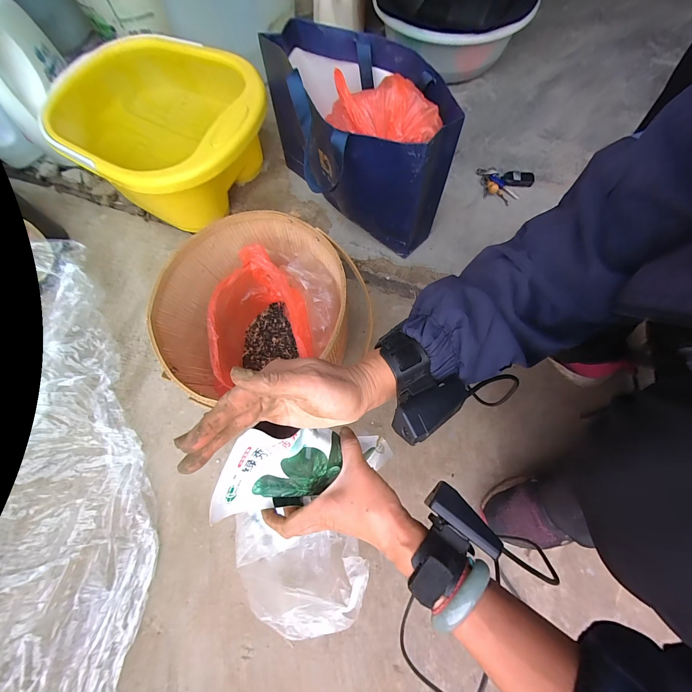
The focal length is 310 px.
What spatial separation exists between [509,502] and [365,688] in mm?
333

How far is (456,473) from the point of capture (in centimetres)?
50.5

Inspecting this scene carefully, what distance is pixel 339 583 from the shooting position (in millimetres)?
435

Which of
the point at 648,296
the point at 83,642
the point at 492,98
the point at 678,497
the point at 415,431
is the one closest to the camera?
the point at 678,497

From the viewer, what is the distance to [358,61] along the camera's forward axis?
51.5 centimetres

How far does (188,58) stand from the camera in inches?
22.98

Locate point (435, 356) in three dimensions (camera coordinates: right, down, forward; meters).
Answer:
(0.077, 0.009, 0.268)

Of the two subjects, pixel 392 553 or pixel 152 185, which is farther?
pixel 152 185

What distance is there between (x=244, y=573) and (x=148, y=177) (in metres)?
0.62

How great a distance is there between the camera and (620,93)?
2.405 ft

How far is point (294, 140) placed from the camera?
59.8 centimetres

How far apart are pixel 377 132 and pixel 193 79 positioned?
43.2cm

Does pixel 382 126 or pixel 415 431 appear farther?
pixel 382 126

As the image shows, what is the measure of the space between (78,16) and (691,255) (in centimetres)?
129.0

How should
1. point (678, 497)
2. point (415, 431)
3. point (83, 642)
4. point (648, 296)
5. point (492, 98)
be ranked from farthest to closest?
point (492, 98), point (83, 642), point (415, 431), point (648, 296), point (678, 497)

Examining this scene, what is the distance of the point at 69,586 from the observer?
483 mm

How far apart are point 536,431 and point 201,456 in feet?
1.72

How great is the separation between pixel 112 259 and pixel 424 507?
30.82 inches

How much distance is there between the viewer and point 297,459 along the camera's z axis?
29.1cm

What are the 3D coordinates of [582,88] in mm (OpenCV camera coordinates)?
(563, -614, 738)

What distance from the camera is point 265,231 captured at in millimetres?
476

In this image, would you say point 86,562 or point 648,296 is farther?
point 86,562

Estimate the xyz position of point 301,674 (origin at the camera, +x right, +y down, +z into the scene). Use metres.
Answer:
(-0.065, 0.475, 0.448)
